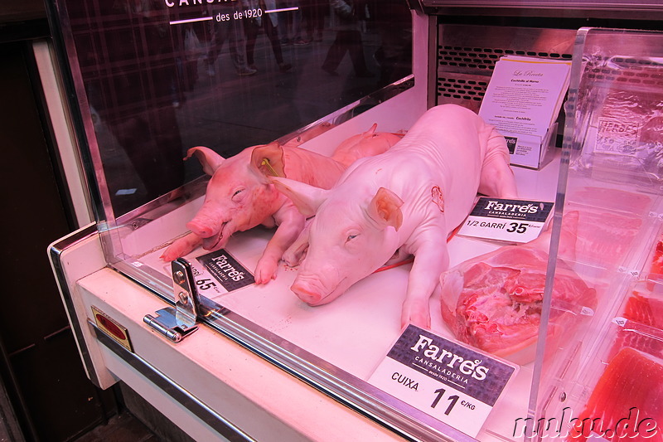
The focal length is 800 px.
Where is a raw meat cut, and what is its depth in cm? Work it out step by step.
Location: (513, 293)
Edge pixels: (445, 320), (574, 272)
Apparent size = √((574 − 445)² + (320 − 272)²) = 138 px
Physical size ≈ 18.6 cm
Depth = focal length × physical size / apparent size = 800 × 18.6 / 138 = 107.8 cm
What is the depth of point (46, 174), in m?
1.500
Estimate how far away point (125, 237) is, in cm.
131.4
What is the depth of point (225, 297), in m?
1.191
